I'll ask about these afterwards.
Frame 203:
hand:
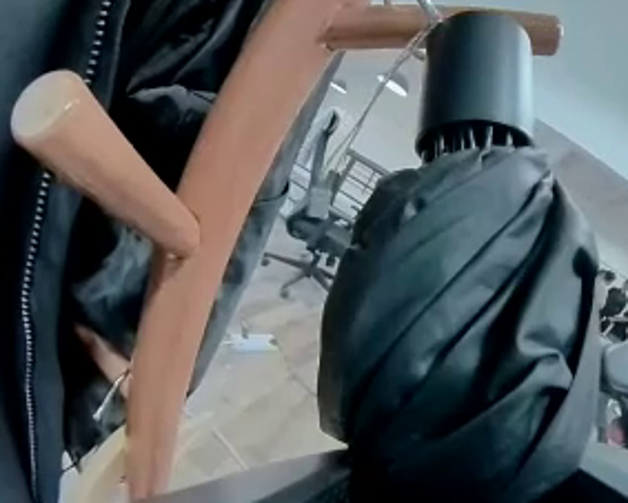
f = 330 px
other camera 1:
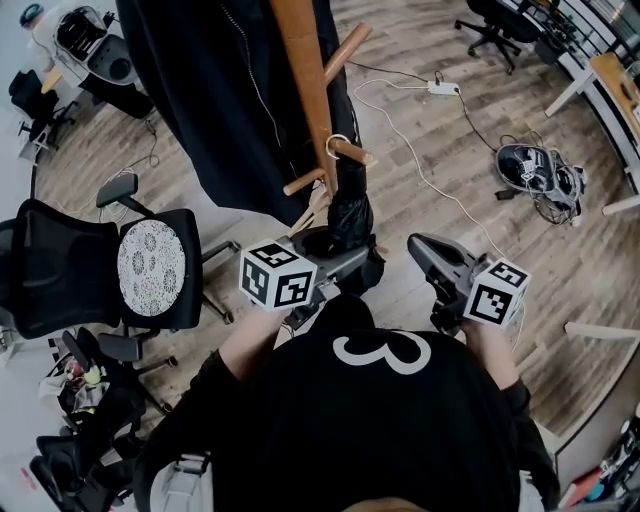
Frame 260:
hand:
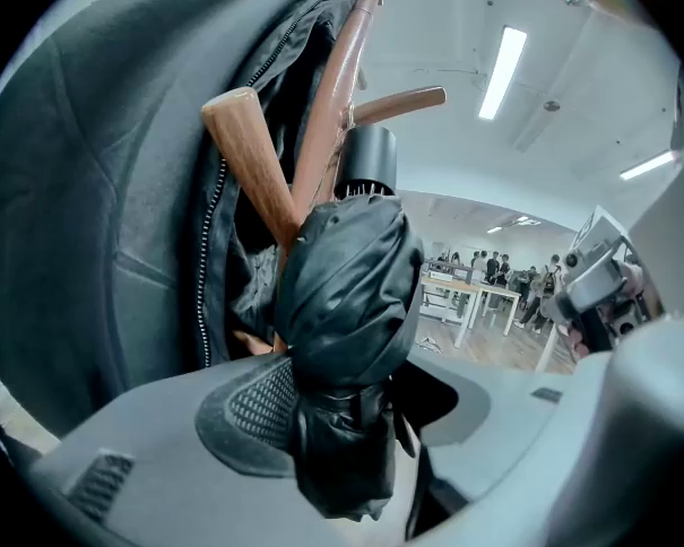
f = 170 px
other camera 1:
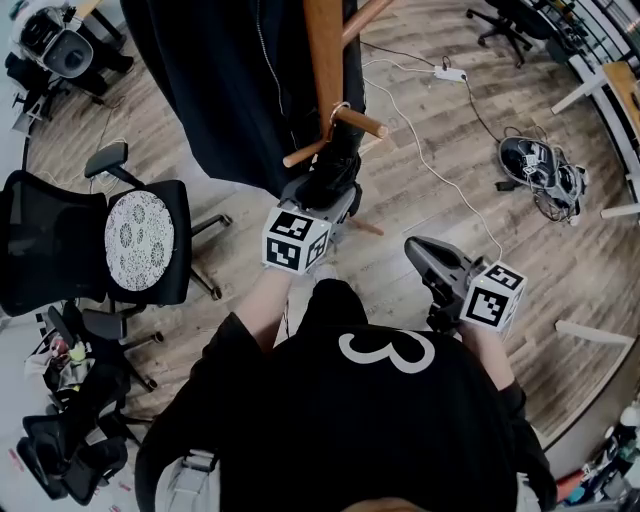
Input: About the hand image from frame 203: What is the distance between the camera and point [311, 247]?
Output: Approx. 7.6 ft
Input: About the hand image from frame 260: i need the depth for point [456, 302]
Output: Approx. 9.0 ft
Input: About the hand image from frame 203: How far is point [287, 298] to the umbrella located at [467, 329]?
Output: Approx. 7.3 ft
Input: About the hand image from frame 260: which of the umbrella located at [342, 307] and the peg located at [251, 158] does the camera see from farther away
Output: The umbrella
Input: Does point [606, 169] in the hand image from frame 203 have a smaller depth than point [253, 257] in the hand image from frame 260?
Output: No
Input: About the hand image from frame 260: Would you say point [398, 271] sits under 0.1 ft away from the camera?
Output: No
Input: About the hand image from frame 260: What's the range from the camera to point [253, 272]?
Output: Approx. 0.5 ft
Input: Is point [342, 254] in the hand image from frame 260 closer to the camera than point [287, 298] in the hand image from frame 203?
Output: Yes
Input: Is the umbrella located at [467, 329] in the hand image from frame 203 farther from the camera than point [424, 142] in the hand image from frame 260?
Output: No
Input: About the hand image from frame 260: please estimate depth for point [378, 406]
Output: Approx. 0.3 ft
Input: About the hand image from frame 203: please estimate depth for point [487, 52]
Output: Approx. 0.3 ft
